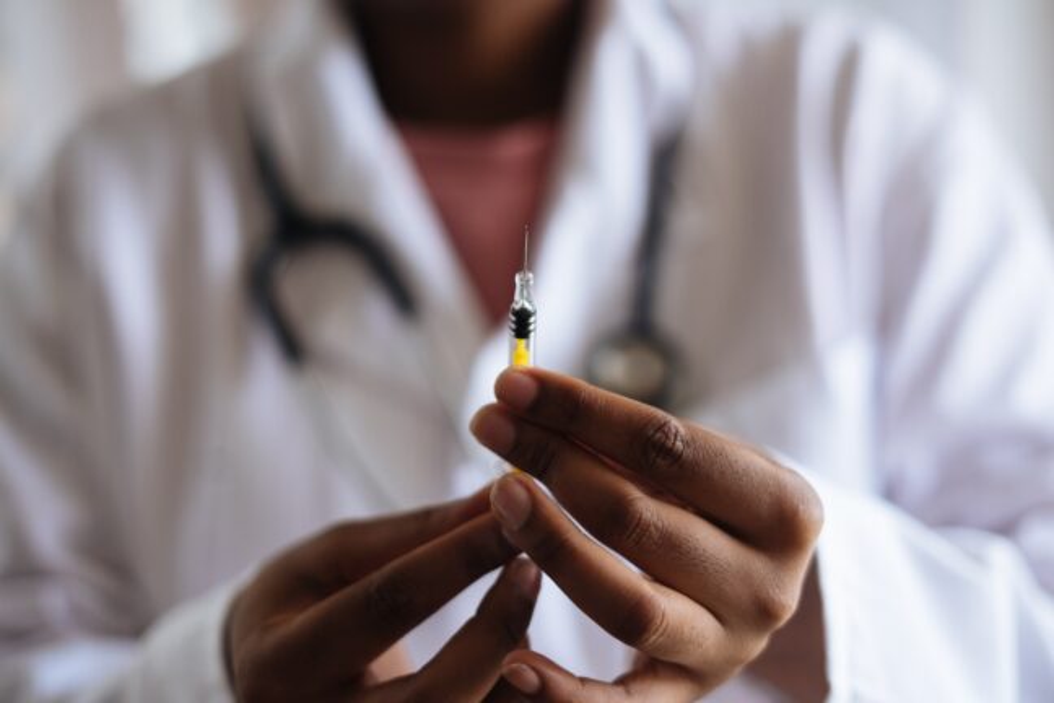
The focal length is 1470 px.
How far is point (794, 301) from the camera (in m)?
0.739
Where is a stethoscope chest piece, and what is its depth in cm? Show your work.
Position in the image: (635, 366)
Edge pixels: (589, 355), (675, 378)
Apparent size = √((675 - 589)² + (378 - 355)²) = 89 px
Real size ≈ 4.4 cm
Depth = focal length · real size / apparent size = 1470 · 4.4 / 89 = 72.7 cm
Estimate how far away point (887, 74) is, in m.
0.775
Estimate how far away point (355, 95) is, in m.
0.784
